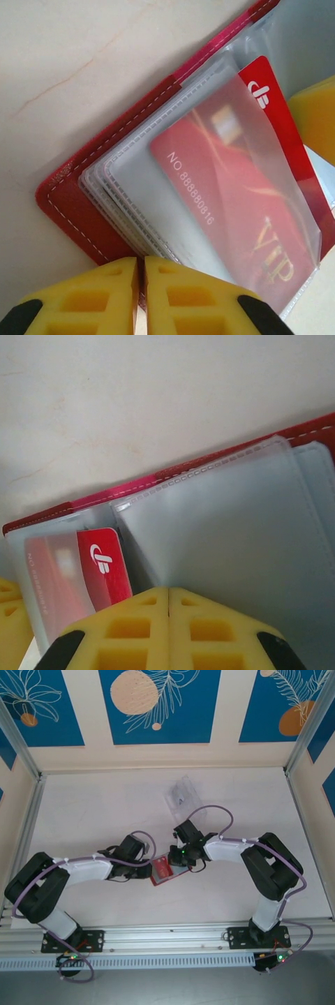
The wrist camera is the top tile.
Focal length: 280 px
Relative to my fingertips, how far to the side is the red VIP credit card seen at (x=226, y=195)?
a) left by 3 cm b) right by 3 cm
b
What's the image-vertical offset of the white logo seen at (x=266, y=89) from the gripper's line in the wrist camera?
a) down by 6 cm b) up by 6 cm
b
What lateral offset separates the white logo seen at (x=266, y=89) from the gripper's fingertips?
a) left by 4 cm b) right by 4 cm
b
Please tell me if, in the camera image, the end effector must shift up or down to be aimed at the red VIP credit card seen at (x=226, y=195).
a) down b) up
b
